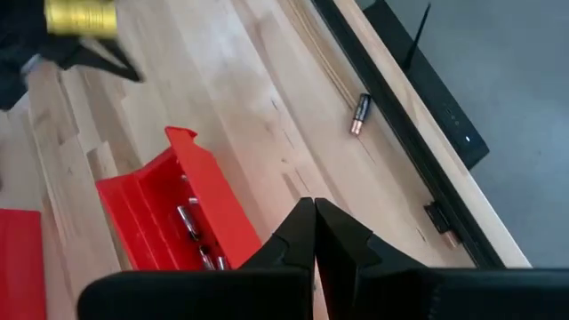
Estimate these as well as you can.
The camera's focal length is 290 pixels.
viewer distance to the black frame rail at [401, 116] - 12.6in
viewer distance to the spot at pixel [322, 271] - 3.6in
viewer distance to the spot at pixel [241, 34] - 15.9in
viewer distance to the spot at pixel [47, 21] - 7.8in
